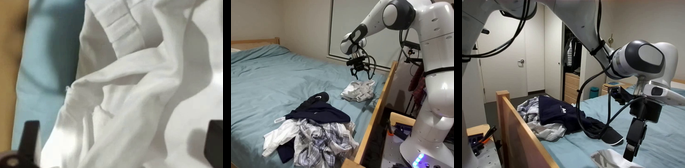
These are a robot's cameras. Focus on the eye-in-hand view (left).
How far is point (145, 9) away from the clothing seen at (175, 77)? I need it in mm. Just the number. 65
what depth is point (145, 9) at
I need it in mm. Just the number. 284
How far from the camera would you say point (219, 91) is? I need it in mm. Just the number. 285
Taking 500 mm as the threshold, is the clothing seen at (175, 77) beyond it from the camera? no
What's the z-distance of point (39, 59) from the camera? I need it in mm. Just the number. 329
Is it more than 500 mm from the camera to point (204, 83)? no
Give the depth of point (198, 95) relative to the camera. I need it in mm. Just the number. 292
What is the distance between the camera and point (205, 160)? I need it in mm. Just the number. 298
